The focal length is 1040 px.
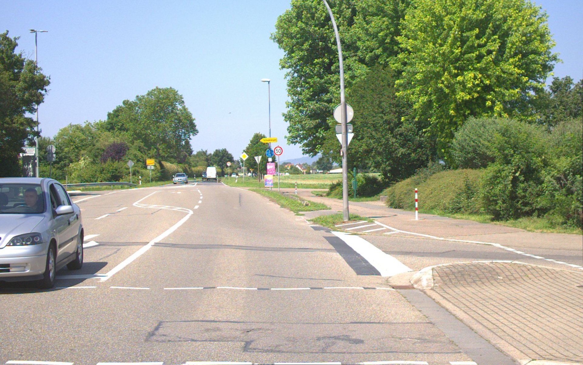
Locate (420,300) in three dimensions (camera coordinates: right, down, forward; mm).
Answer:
(1535, 1415, 12200)

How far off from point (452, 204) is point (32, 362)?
27.9 m

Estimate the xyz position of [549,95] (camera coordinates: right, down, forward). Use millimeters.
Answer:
(14235, -4534, 56940)

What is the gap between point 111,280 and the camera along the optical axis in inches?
550

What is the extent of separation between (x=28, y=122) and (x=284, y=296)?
55.5 meters

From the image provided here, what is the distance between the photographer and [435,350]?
8711 mm

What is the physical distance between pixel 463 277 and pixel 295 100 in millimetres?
57390

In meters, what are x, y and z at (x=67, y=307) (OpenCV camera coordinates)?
(-2.40, 1.38, 11.25)

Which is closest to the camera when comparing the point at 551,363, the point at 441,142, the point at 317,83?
the point at 551,363

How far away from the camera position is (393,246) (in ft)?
68.6

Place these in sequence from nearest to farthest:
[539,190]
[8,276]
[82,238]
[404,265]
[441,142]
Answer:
[8,276], [82,238], [404,265], [539,190], [441,142]

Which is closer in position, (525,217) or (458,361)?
(458,361)

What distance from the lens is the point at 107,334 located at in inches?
379

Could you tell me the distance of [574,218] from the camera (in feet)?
82.9

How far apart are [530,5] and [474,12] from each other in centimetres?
422

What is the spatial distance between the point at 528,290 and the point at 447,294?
41.0 inches

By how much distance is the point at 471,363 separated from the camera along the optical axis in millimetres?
8240

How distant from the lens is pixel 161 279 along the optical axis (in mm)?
14253

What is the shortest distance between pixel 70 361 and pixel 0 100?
1970 inches

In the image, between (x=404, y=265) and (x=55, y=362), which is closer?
(x=55, y=362)

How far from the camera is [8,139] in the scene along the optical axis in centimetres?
6041

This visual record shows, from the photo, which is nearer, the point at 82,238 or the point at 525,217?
the point at 82,238

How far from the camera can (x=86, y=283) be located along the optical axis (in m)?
13.8
